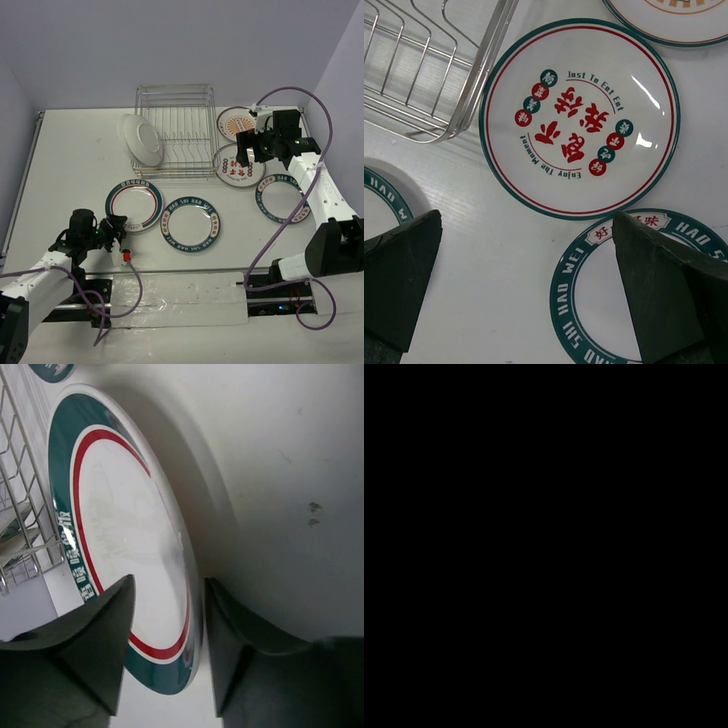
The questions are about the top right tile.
finger-to-red-lettered plate at (580, 122) gap: 7.6 inches
